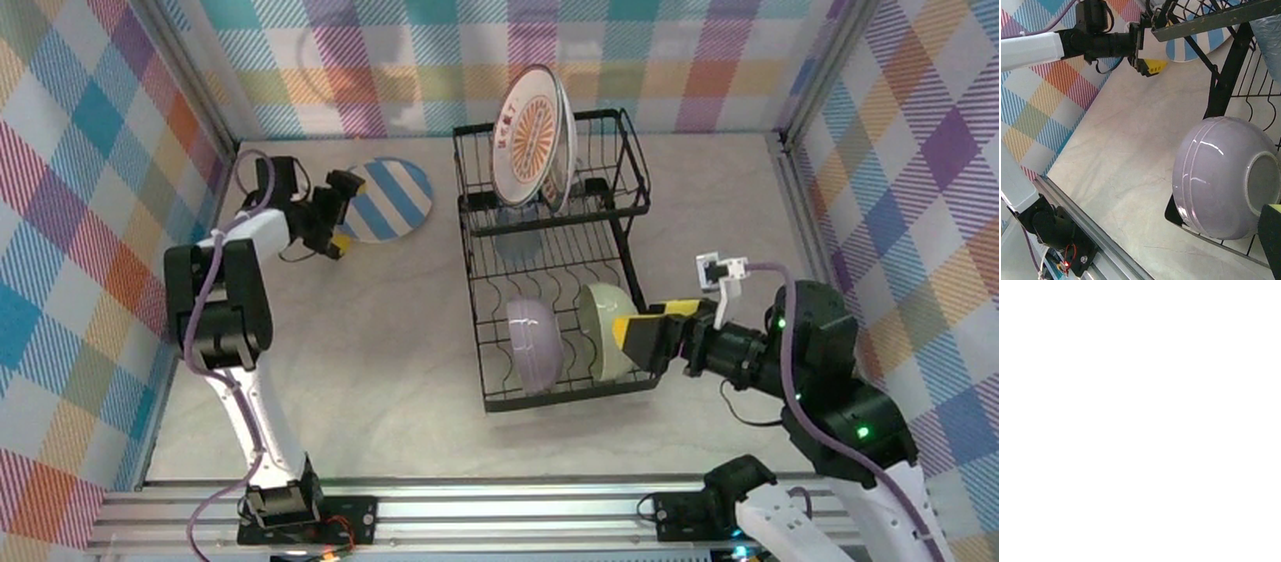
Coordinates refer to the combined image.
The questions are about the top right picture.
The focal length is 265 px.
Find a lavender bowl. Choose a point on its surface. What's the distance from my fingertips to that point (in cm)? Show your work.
Where the fingertips would meet: at (1128, 219), depth ≈ 9.3 cm
Lavender bowl: at (1225, 186), depth ≈ 27.4 cm
Forward = object depth - fingertip depth = 27.4 - 9.3 = 18.1 cm
Right of the fingertips ≈ 10.4 cm
Down from the fingertips ≈ 3.5 cm
Total distance = √(forward² + right² + down²) = √(18.1² + 10.4² + 3.5²) = 21.2 cm
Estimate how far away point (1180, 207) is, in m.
0.305
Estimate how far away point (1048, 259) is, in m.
0.606
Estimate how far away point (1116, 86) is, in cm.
82.9
